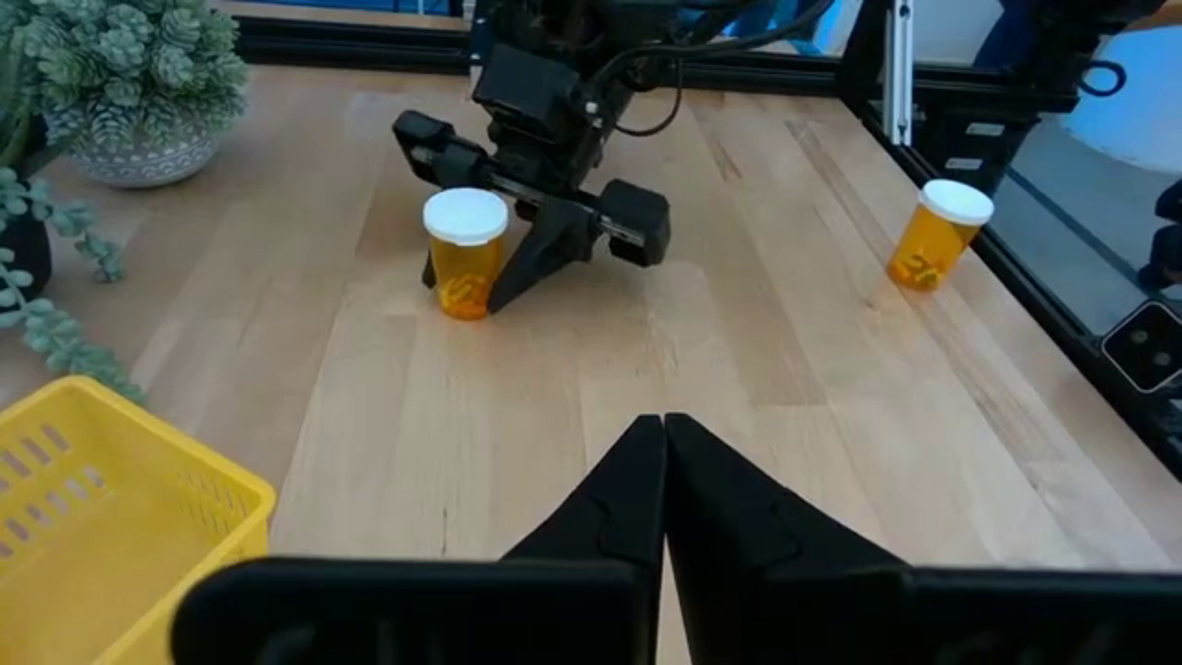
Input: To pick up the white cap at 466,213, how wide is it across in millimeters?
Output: Side to side, the width of the white cap at 466,213 is about 44 mm.
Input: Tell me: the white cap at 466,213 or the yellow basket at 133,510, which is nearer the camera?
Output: For the white cap at 466,213 versus the yellow basket at 133,510, closer to the camera is the yellow basket.
